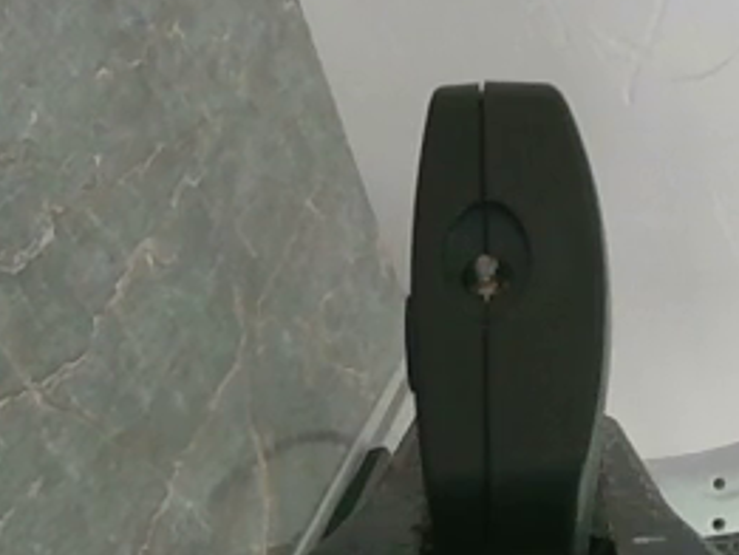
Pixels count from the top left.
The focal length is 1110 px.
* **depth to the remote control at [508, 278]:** 75 mm
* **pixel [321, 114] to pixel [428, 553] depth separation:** 624 mm
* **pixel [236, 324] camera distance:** 530 mm
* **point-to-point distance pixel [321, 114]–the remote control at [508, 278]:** 654 mm
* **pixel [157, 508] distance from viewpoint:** 428 mm
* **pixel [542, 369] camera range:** 73 mm
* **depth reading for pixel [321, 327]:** 630 mm
